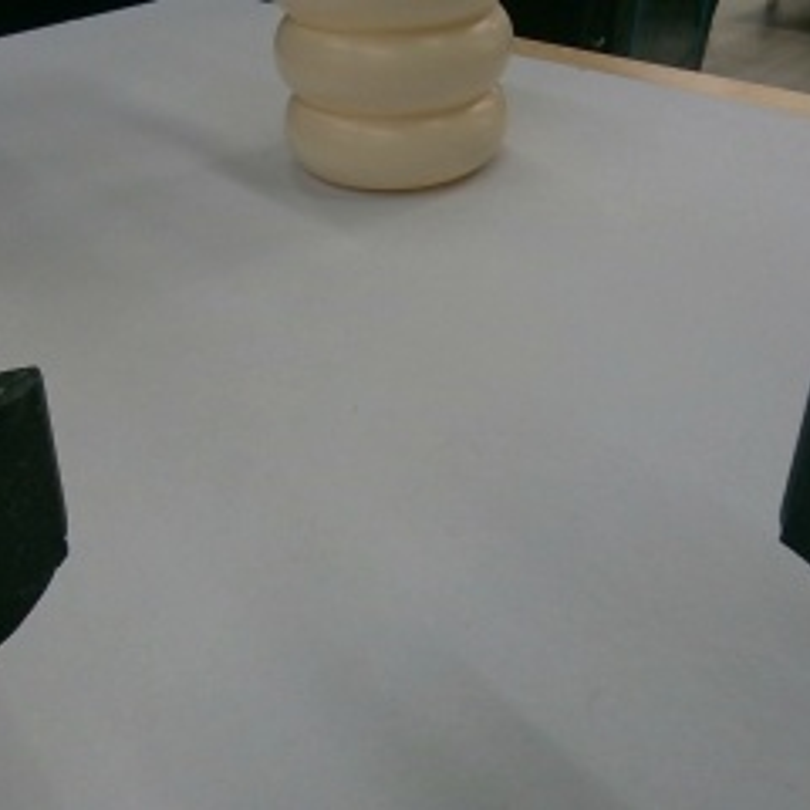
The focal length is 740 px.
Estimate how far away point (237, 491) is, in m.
0.191
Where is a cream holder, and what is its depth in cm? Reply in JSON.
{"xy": [389, 62], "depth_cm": 28.4}
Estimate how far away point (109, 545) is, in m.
0.179
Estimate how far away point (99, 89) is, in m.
0.460
